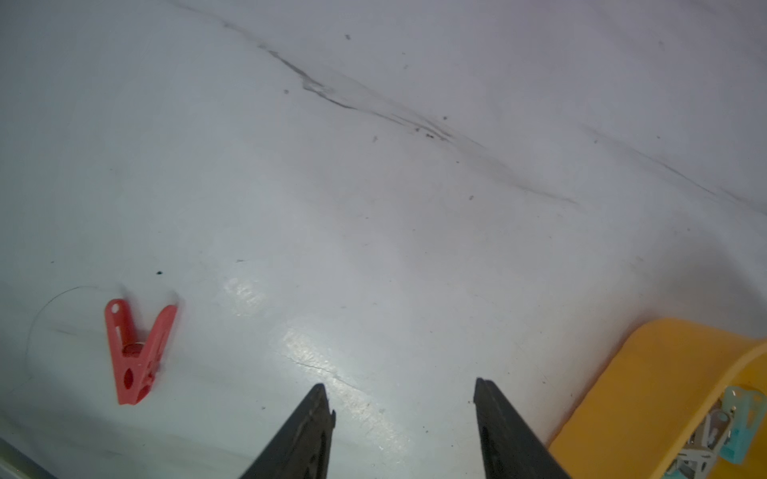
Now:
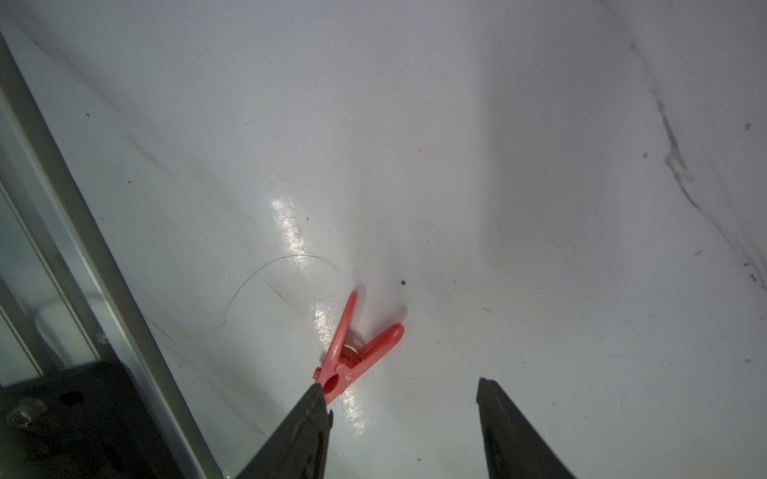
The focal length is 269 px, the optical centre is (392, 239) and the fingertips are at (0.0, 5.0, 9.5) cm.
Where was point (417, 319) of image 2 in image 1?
[188, 295]
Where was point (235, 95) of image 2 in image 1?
out of view
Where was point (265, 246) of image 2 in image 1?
[31, 299]
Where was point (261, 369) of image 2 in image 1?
[82, 400]
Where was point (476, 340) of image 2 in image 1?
[245, 286]
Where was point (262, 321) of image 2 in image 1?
[61, 360]
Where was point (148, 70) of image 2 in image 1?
out of view
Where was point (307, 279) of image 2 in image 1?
[80, 308]
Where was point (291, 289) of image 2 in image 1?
[72, 323]
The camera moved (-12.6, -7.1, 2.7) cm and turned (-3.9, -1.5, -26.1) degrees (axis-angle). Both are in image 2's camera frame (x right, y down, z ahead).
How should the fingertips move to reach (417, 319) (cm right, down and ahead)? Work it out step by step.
Same point in image 1: (188, 295)
Lens distortion: small
With the camera's turn undone = (188, 295) rotated by (3.9, 1.5, 26.1) degrees = (199, 184)
Parallax in x = 199 - 417 = -218 px
Pixels from centre = 199 - 392 = -193 px
Depth = (focal length * move right - pixels from centre * move ahead) / parallax = (269 * (-12.6) - (-193) * 2.7) / (-218) = (-3389.4 - (-521.1)) / (-218) = -2868.3 / (-218) = 13.2 cm
Right of the camera ~ 1.2 cm
Down from the camera ~ 3.7 cm
From the fingertips = (right, down, depth) - fingertips = (1.2, 3.7, 13.2) - (0.0, 5.0, 9.5) = (1.2, -1.3, 3.7) cm
Would closing now pinch that exact spot? no
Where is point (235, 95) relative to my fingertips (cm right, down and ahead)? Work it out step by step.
Same point in image 1: out of view, so can't triangulate
Depth by eye ~ 10.9 cm
Right of the camera ~ -6.4 cm
Down from the camera ~ -5.5 cm
From the fingertips = (right, down, depth) - fingertips = (-6.4, -5.5, 10.9) - (0.0, 5.0, 9.5) = (-6.4, -10.5, 1.4) cm
Would closing now pinch that exact spot? no
